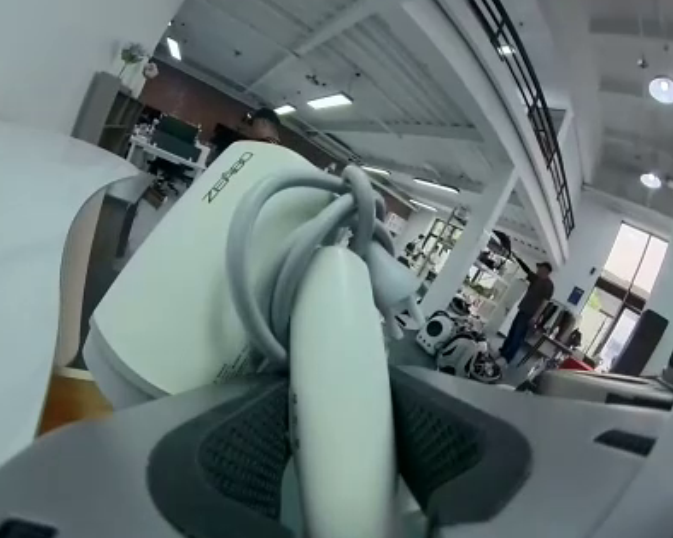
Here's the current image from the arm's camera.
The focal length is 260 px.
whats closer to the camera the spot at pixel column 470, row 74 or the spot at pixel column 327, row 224 The spot at pixel column 327, row 224 is closer to the camera.
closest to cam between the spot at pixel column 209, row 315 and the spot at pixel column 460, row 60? The spot at pixel column 209, row 315 is closer to the camera.
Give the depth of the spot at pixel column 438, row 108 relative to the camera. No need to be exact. Somewhere near 2.6 m.
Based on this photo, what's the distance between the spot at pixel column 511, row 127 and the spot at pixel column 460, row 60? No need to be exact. Somewhere around 1.1 m.
